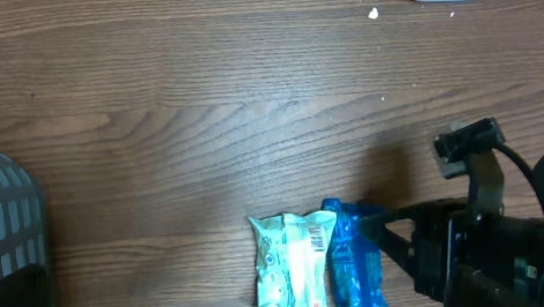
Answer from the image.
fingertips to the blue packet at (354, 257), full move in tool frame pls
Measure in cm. Right: 10.6 cm, then down: 17.3 cm, then forward: 20.5 cm.
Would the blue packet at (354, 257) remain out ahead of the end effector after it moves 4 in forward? Yes.
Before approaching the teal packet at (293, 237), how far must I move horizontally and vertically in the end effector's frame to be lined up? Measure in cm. Right: 4.8 cm, then down: 15.4 cm.
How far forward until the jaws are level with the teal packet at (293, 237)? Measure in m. Approximately 0.212 m.
